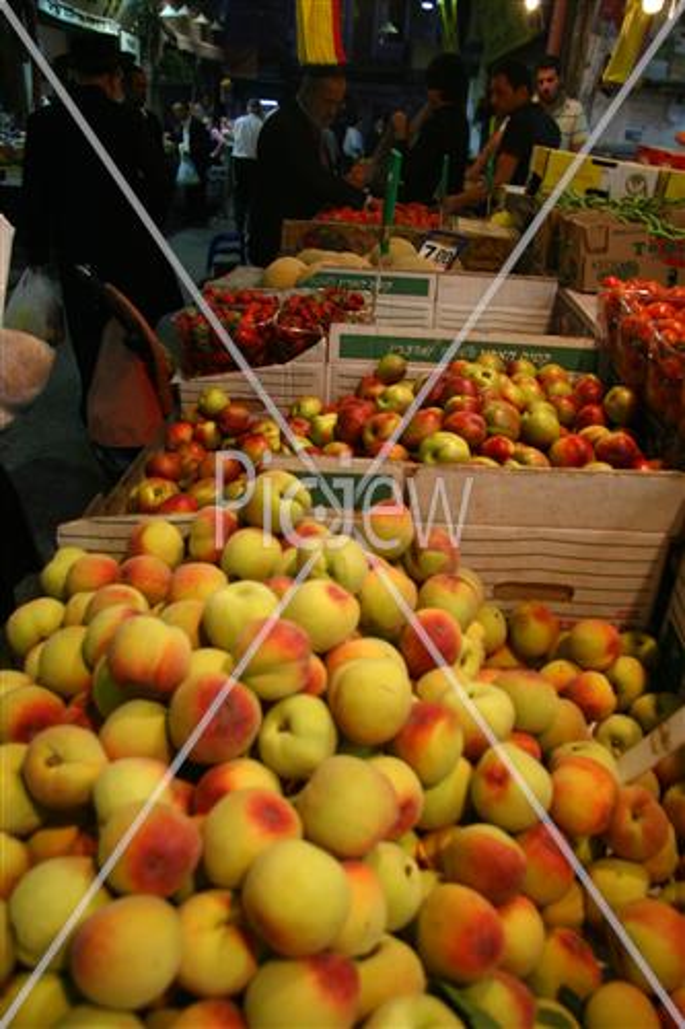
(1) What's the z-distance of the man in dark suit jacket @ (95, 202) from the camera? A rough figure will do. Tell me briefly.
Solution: Around 14 ft.
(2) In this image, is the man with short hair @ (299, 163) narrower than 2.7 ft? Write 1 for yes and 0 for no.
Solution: 1
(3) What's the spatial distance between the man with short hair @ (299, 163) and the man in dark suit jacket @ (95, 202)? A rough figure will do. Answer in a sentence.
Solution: The distance is about 3 ft.
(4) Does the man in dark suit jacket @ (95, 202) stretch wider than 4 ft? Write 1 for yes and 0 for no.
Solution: 0
